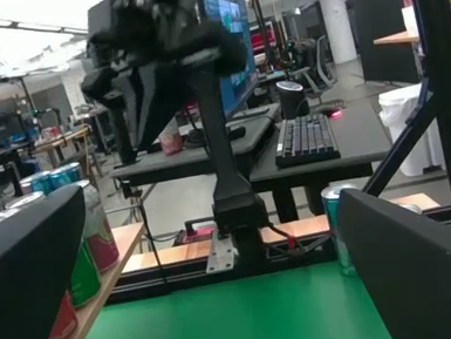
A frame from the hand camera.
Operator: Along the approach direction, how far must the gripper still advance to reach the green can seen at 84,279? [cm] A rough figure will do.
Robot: 27
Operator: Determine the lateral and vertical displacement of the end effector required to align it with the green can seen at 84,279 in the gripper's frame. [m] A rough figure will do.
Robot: 0.12 left; 0.26 down
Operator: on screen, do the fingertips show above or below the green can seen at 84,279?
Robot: above
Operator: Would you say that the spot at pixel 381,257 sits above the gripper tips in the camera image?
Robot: no
